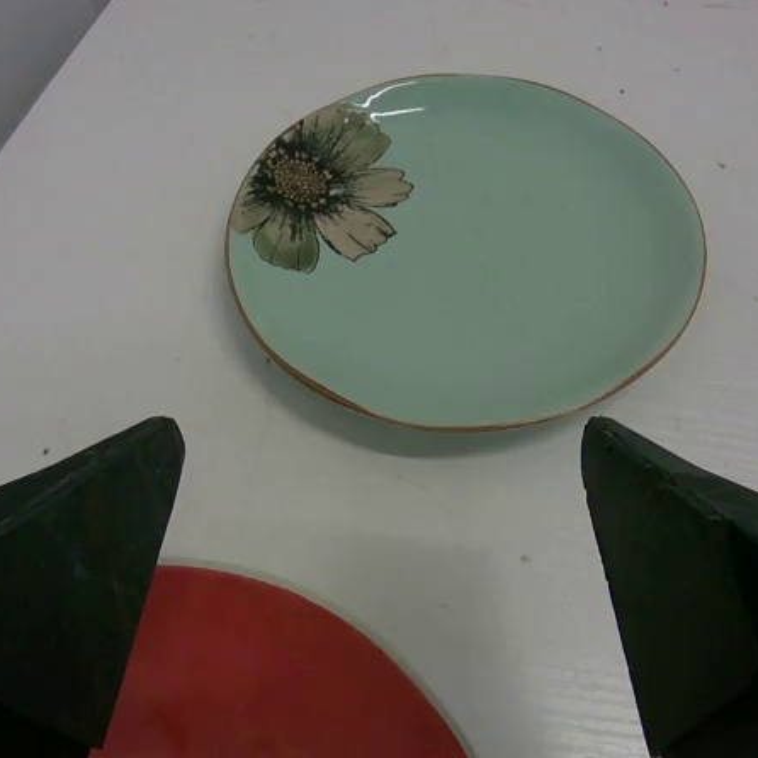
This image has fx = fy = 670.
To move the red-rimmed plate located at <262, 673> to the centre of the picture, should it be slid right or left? right
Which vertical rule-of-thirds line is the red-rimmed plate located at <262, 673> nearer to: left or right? left
